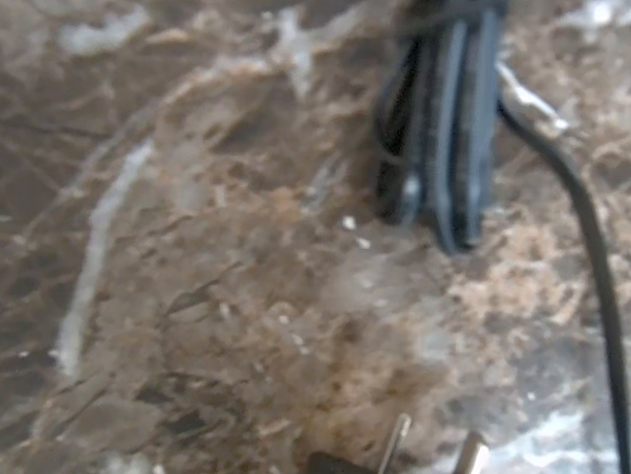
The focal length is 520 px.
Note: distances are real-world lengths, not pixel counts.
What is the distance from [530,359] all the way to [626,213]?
30 millimetres

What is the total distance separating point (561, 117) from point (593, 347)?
39mm

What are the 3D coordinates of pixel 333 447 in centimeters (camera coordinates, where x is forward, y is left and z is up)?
(9.3, -0.4, -3.7)

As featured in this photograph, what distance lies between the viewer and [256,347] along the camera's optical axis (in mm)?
93

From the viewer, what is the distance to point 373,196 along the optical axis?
93mm

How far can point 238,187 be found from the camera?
0.094 metres

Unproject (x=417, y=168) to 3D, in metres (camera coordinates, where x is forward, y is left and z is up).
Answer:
(0.081, -0.016, 0.009)

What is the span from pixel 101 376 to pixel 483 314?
7.0cm

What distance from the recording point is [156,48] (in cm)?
9.4

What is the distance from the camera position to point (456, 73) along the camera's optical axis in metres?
0.078

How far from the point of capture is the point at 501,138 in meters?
0.092

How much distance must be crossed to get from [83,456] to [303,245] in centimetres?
5.4

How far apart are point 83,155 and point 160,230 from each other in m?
0.017

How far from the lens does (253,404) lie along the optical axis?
9.3cm

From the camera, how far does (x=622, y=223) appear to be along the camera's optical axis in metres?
0.091

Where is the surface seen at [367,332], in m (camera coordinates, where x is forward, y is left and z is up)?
(0.093, -0.010, -0.017)

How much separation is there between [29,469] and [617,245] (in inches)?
4.48

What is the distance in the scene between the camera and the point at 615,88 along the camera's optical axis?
91 millimetres
